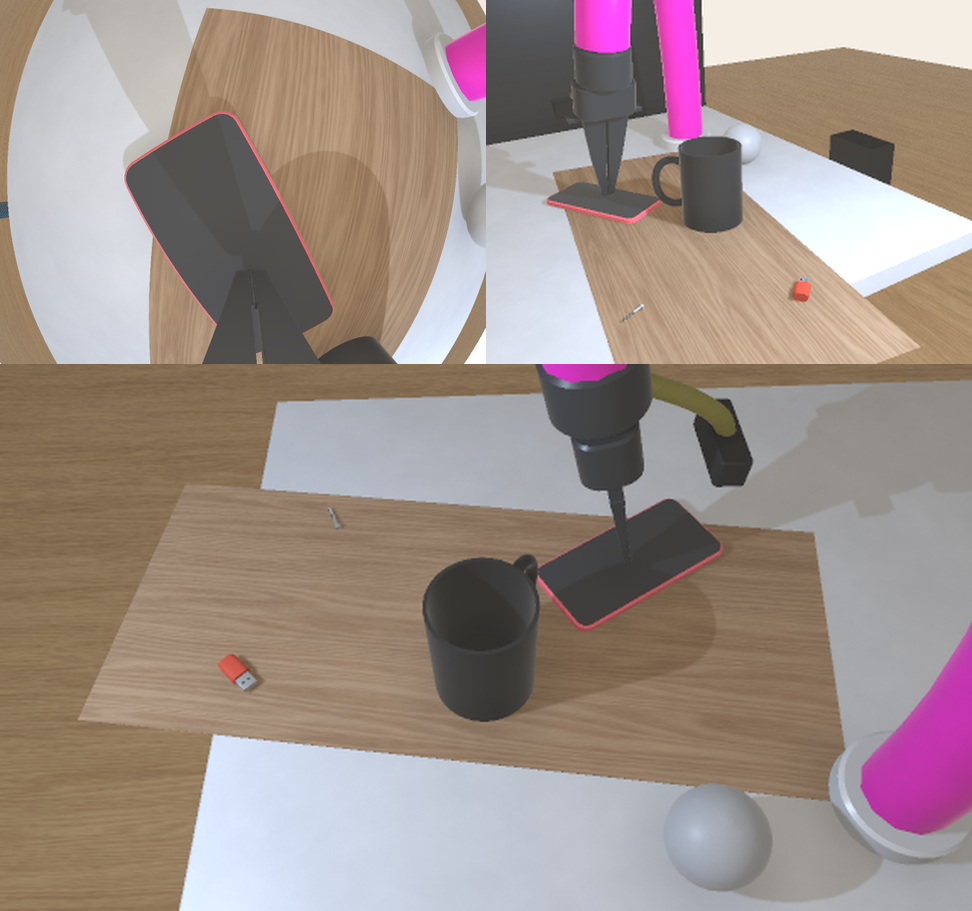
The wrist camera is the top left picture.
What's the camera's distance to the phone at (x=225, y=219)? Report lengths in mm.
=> 110 mm.
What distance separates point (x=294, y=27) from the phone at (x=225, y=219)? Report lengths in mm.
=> 135 mm.
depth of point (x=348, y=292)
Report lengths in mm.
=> 125 mm.
